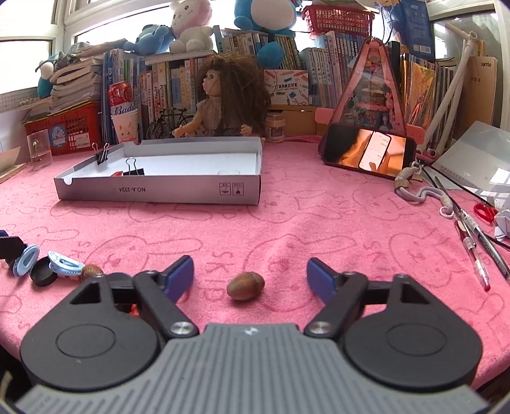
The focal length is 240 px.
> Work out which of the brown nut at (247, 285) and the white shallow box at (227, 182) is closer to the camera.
The brown nut
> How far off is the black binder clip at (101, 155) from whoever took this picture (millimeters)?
About 376 mm
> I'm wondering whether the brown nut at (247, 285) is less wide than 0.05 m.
Yes
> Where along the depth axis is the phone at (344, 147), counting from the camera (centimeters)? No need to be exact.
About 39 cm
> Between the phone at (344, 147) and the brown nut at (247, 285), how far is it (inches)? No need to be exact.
About 13 in
